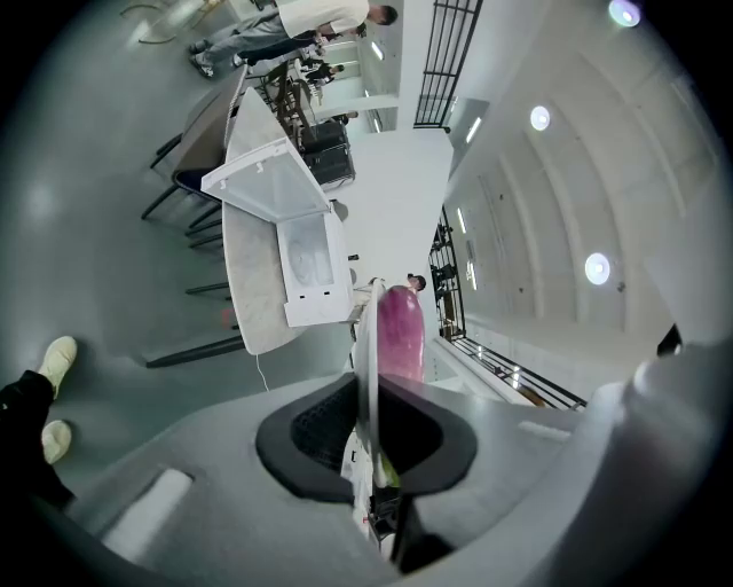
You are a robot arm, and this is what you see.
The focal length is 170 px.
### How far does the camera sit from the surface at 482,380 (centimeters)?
251.7 cm

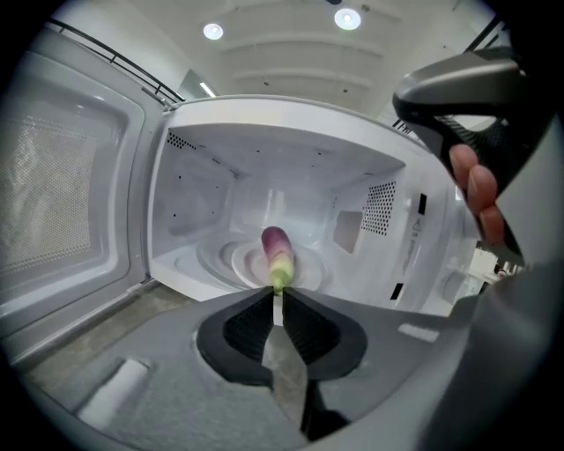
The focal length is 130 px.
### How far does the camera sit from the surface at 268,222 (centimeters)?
39.9 cm

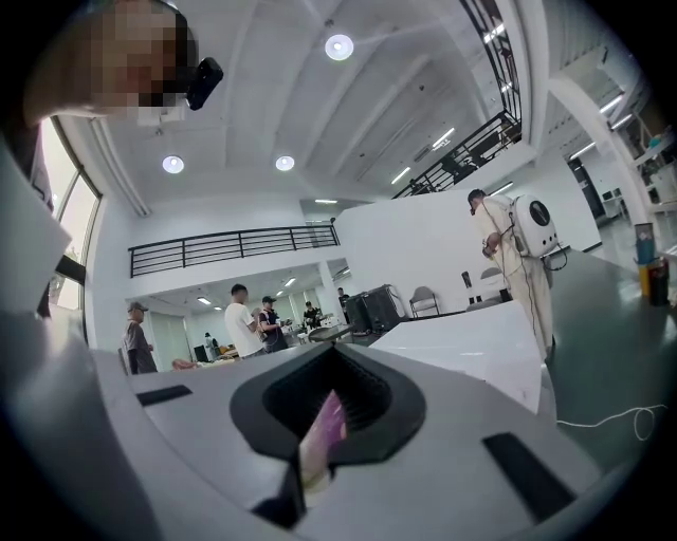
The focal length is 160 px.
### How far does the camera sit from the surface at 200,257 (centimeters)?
328.5 cm

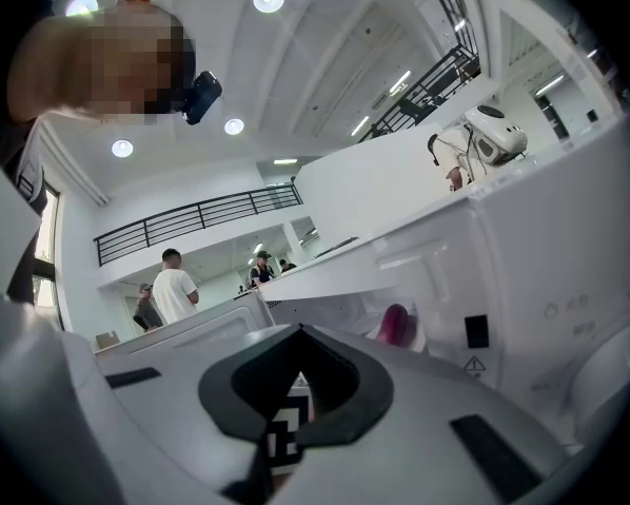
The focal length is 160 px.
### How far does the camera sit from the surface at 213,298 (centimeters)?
525.6 cm

